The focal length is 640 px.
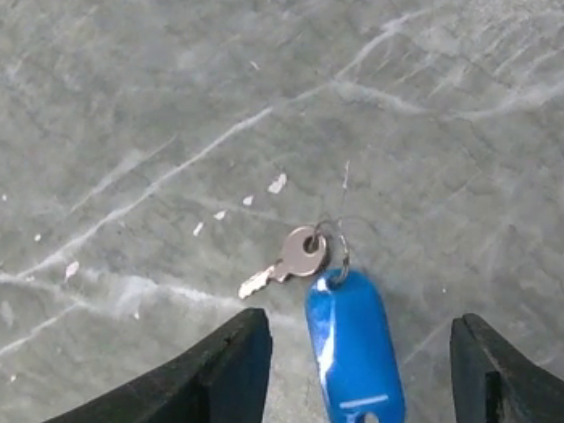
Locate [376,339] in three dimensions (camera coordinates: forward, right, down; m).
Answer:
(0.168, 0.025, 0.035)

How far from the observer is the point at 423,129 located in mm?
175

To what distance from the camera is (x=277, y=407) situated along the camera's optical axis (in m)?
0.18

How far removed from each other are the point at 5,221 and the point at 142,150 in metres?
0.06

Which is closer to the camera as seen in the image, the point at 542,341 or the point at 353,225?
the point at 542,341

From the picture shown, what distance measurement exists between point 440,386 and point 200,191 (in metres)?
0.10

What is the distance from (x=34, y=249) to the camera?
23.8cm

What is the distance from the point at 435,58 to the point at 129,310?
0.411 feet

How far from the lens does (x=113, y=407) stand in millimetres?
89

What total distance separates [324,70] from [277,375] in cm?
9.1

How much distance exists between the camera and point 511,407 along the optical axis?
0.08 m

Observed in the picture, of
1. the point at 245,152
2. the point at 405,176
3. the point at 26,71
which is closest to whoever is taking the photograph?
the point at 405,176

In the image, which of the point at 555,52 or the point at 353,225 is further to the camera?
the point at 353,225

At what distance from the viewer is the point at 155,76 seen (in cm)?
22.3

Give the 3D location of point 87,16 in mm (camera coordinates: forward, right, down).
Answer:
(242, -68, -69)

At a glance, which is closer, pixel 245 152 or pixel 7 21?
pixel 245 152

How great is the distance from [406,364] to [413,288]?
0.068ft

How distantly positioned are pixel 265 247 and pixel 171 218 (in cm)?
3.6

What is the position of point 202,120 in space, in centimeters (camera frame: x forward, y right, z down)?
(21.2, -2.5, -2.9)

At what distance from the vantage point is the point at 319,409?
0.18m

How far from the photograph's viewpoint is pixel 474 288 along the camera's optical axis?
0.531 ft

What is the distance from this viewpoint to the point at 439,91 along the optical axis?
6.87 inches

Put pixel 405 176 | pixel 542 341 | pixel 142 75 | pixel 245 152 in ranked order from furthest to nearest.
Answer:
pixel 142 75
pixel 245 152
pixel 405 176
pixel 542 341
